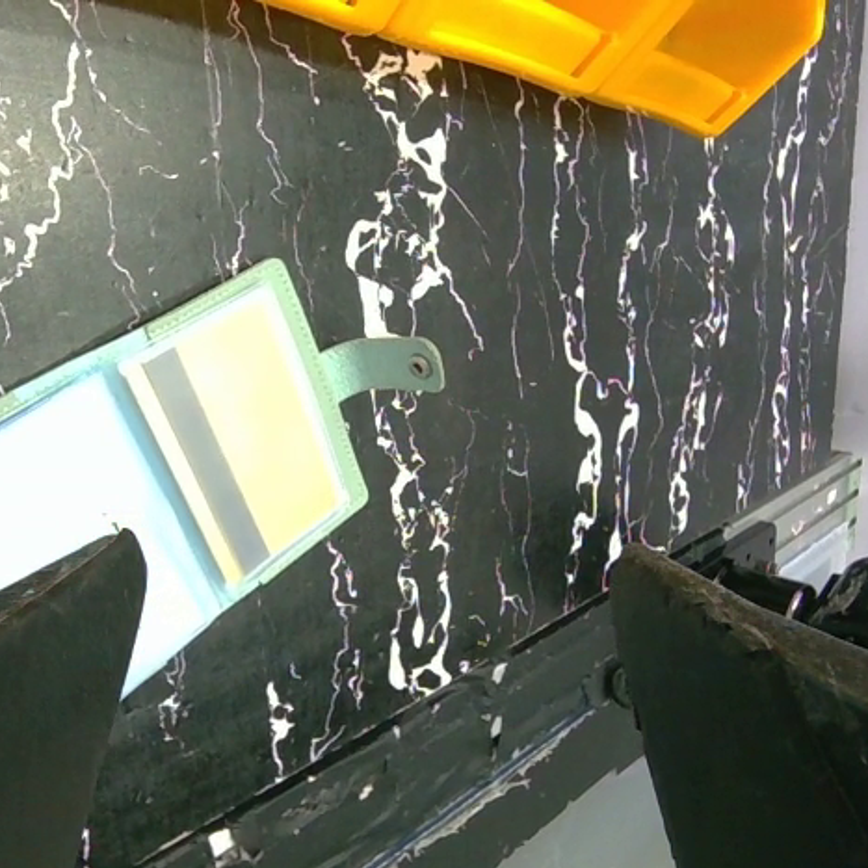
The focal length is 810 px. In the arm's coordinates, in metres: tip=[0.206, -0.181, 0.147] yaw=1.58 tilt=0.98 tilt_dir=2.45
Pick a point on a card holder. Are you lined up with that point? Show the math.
Card holder: at (170, 441)
Where the gripper would land if lowered straight down: (79, 456)
Offset right in the picture ≈ 0.029 m
Offset up in the picture ≈ 0.002 m
Picture right, in the arm's axes = (cos(yaw), sin(yaw)) = (cos(1.58), sin(1.58)) = (-0.009, 1.000)
Picture up, in the arm's axes = (-sin(yaw), cos(yaw)) = (-1.000, -0.009)
Move = offset right × picture right + offset up × picture up = 0.029 × (-0.009, 1.000) + 0.002 × (-1.000, -0.009) = (-0.002, 0.029) m
New position = tip + move = (0.206, -0.181) + (-0.002, 0.029) = (0.204, -0.152) m
Length of the move = √((-0.002)² + 0.029²) = 0.029 m
Lined up (within 0.02 m)? 0.029 ≥ 0.02, so no
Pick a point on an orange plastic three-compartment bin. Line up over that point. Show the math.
Orange plastic three-compartment bin: at (679, 60)
Where the gripper would land if lowered straight down: (79, 456)
Offset right in the picture ≈ 0.261 m
Offset up in the picture ≈ 0.152 m
Picture right, in the arm's axes = (cos(yaw), sin(yaw)) = (cos(1.58), sin(1.58)) = (-0.009, 1.000)
Picture up, in the arm's axes = (-sin(yaw), cos(yaw)) = (-1.000, -0.009)
Move = offset right × picture right + offset up × picture up = 0.261 × (-0.009, 1.000) + 0.152 × (-1.000, -0.009) = (-0.154, 0.260) m
New position = tip + move = (0.206, -0.181) + (-0.154, 0.260) = (0.052, 0.079) m
Length of the move = √((-0.154)² + 0.260²) = 0.302 m
Lined up already (within 0.02 m)? 0.302 ≥ 0.02, so no
